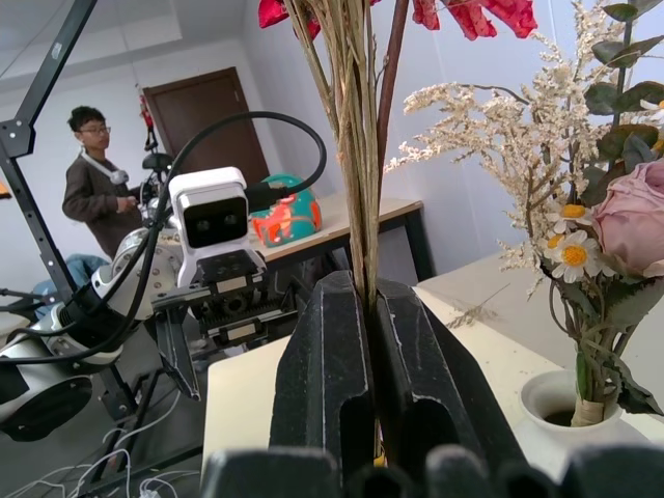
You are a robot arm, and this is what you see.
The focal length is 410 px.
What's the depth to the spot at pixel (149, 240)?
28.6cm
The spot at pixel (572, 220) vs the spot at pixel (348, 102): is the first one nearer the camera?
no
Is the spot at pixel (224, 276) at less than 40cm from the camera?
yes
